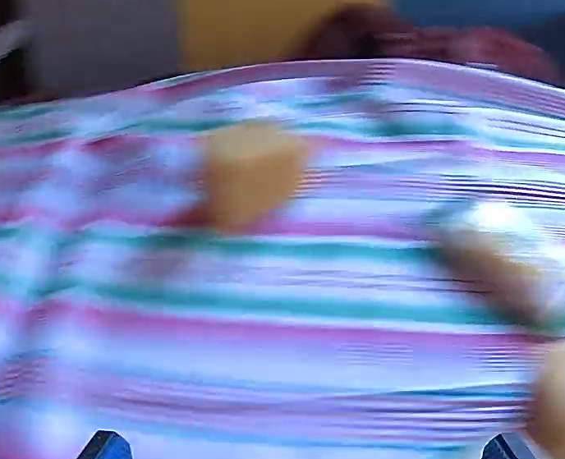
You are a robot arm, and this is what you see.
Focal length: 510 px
- How far would I have to move to get from point x=355, y=135 to point x=22, y=225 in a straight line, in centimeters? Use a full sentence.
- The direct distance between point x=355, y=135 and point x=22, y=225 works out to 27.2 centimeters.
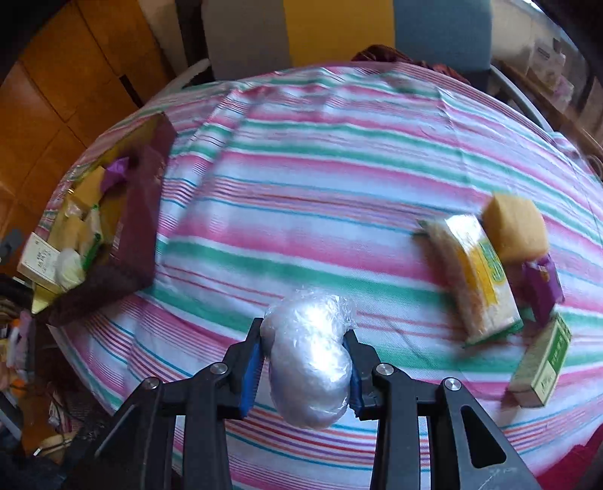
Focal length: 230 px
- How far would I have to move to get from the rice-cracker pack at pixel x=475, y=279 to point x=154, y=320 in a straight line, in centimeters? Use a full sentence.
- The direct distance between the rice-cracker pack at pixel x=475, y=279 and point x=154, y=320 works out to 25.4 centimeters.
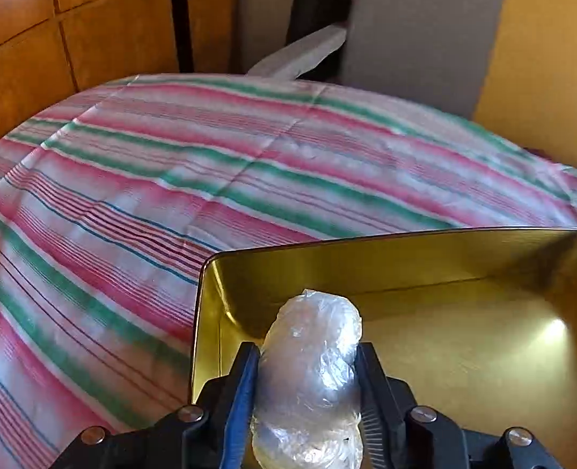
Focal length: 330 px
- How far would I have to move to get from the open gold tin at pixel x=555, y=345 to point x=330, y=381 in a straight line, in centimeters? Use a full sentence.
- The direct distance between the open gold tin at pixel x=555, y=345 and point x=330, y=381 works out to 19.5 centimeters.
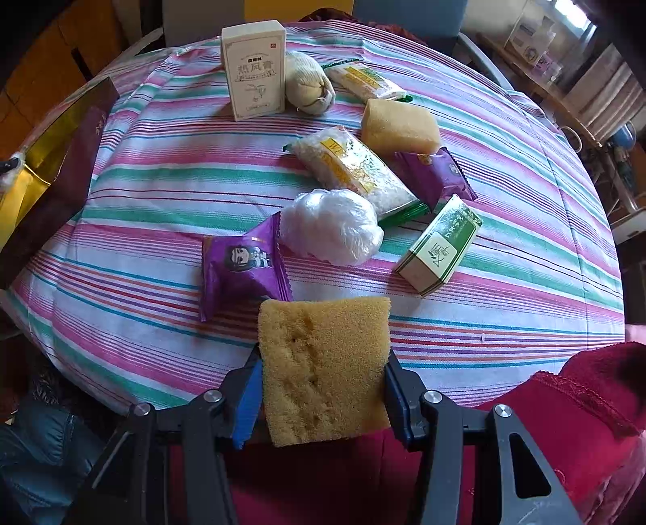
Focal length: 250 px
- How far would I have to move to get from the cloth ball at pixel x=309, y=85 to point x=161, y=349 in a straight line, in centimeters? Use a full sentence.
- The direct distance between the cloth ball at pixel x=309, y=85 and point x=161, y=349 works out to 24.8 centimeters.
